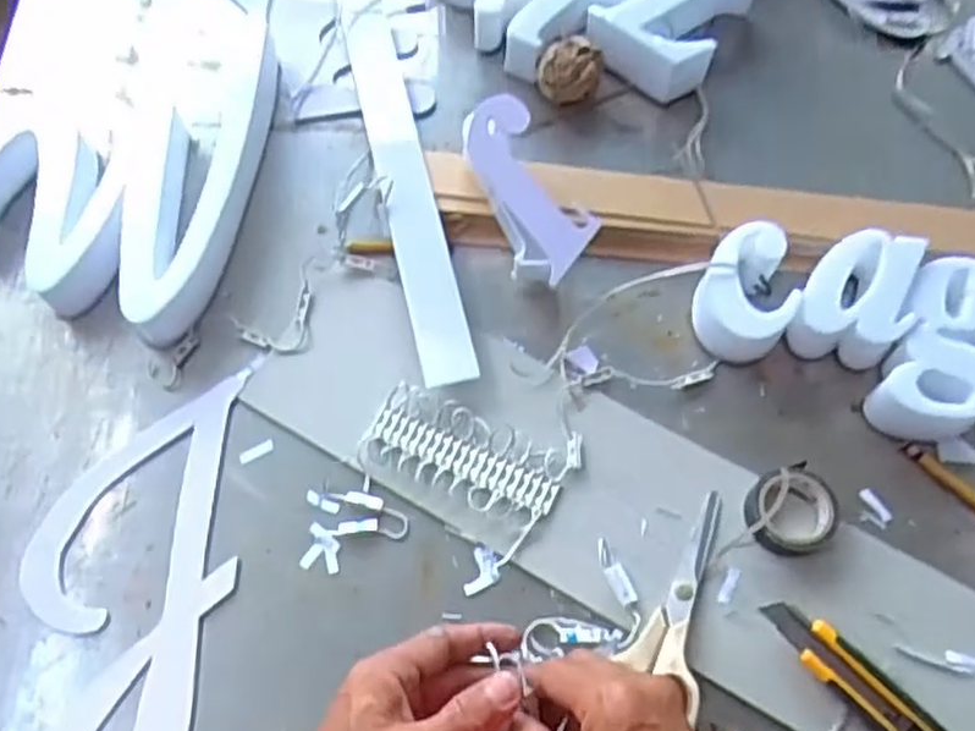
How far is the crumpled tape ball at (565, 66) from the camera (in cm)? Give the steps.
Edge pixels: (571, 35), (570, 104)
Physical size ≈ 5.6 cm
Size in the image = √((571 - 570)² + (104 - 35)²) = 69 px
Focal length ≈ 850 px
Distance from the camera = focal length · physical size / size in the image = 850 · 5.6 / 69 = 69.0 cm
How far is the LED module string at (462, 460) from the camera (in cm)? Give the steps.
Edge pixels: (375, 413), (557, 495)
Physical size ≈ 14.0 cm
Size in the image = √((557 - 375)² + (495 - 413)²) = 200 px
Distance from the camera = focal length · physical size / size in the image = 850 · 14.0 / 200 = 59.5 cm
